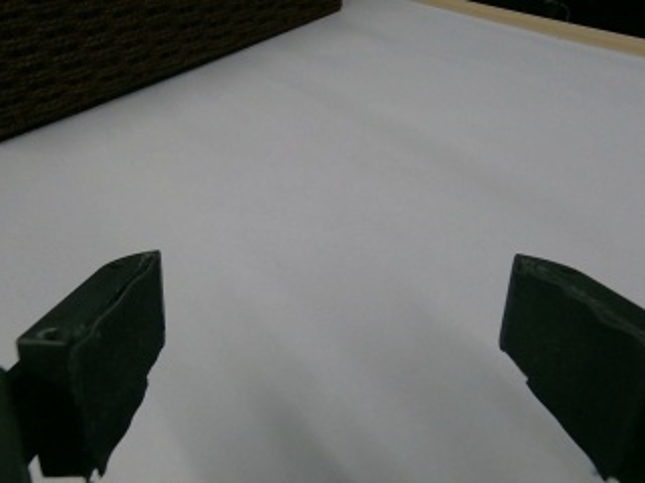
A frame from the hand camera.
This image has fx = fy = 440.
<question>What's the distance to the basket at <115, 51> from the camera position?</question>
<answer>13.4 inches.</answer>
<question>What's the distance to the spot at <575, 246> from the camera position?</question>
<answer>9.0 inches.</answer>
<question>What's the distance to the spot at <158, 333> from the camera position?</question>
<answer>3.5 inches.</answer>
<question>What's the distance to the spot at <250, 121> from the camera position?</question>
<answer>12.9 inches.</answer>
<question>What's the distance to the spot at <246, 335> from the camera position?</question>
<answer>7.7 inches.</answer>
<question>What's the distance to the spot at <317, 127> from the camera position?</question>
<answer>12.4 inches.</answer>
